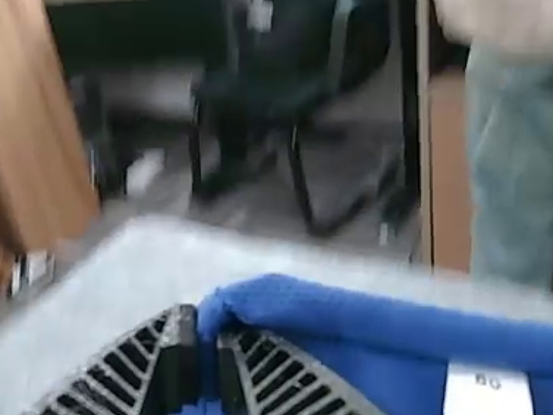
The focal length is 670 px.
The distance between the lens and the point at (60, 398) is 3.9 inches.
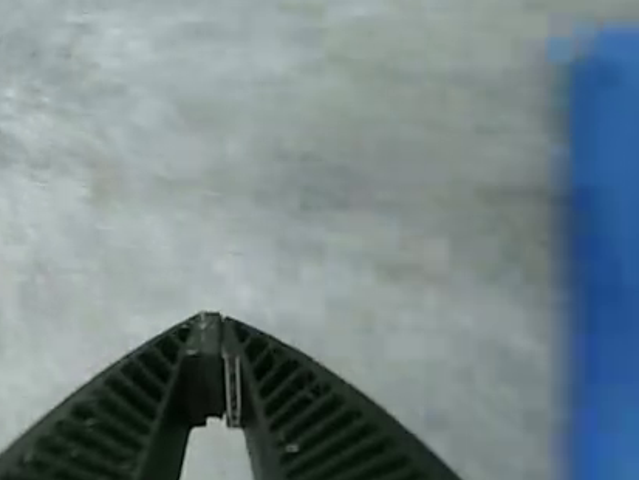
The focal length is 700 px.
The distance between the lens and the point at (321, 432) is 3.8 inches.
